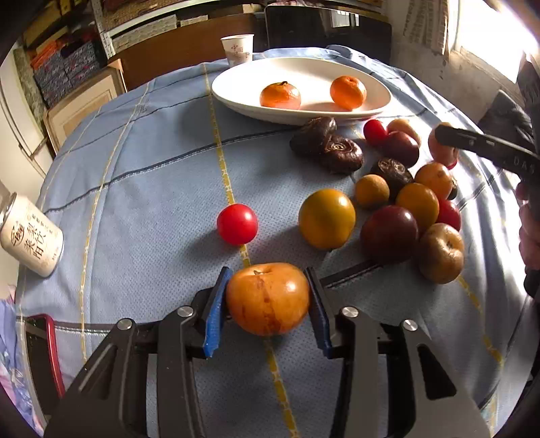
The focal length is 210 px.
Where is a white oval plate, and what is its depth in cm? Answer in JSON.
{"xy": [239, 87], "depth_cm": 26.8}
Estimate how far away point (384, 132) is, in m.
0.18
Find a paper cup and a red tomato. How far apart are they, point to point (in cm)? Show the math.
Paper cup: at (239, 46), depth ≈ 31.9 cm
Red tomato: at (237, 221), depth ≈ 12.8 cm
Gap in the image plane ≈ 37.5 cm
Depth gap = 31.9 - 12.8 = 19.1 cm
Distance = √(gap in the image plane² + depth gap²) = √(37.5² + 19.1²) = 42.1 cm
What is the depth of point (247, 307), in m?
0.09
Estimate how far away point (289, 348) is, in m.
0.10
